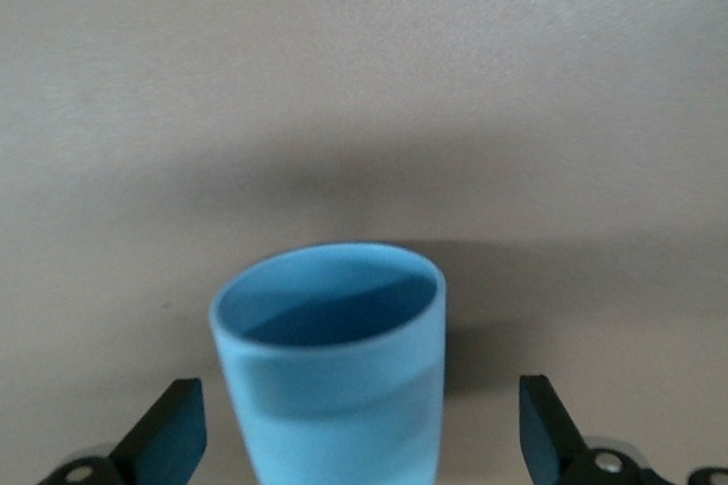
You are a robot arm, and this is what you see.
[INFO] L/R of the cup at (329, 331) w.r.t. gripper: left
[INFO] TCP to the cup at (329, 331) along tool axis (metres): 0.05
